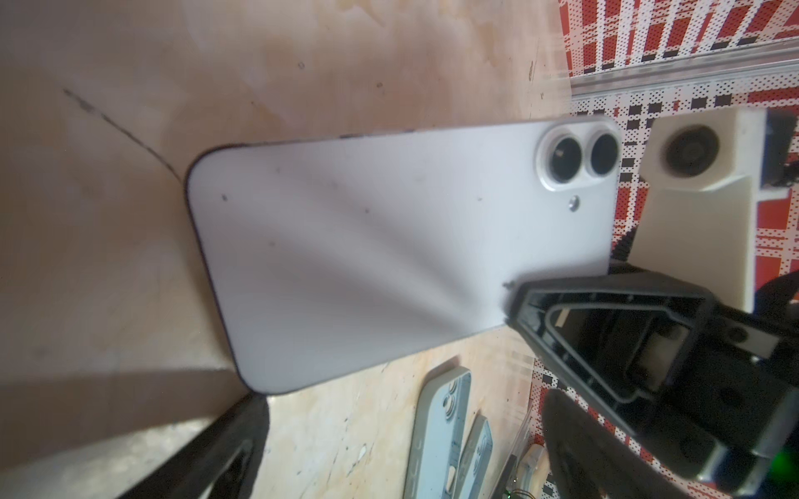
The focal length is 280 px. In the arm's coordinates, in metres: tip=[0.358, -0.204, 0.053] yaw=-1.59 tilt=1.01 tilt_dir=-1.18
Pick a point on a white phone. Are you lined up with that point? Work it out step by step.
White phone: pixel (439, 210)
Spot straight below the gripper: (318, 369)
Error right in the image ~ 0.006 m
Error up in the image ~ 0.061 m
Image right, in the arm's axes = (cos(yaw), sin(yaw)) = (cos(-1.59), sin(-1.59)) = (-0.019, -1.000)
Image up, in the arm's axes = (-sin(yaw), cos(yaw)) = (1.000, -0.019)
Move = error right * image right + error up * image up = 0.006 * (-0.019, -1.000) + 0.061 * (1.000, -0.019) = (0.061, -0.007) m
Goal = tip + move = (0.358, -0.204) + (0.061, -0.007) = (0.419, -0.211) m
Length of the move = sqrt(0.061**2 + (-0.007)**2) = 0.061 m
Lined up (within 0.02 m)? 0.061 >= 0.02, so no
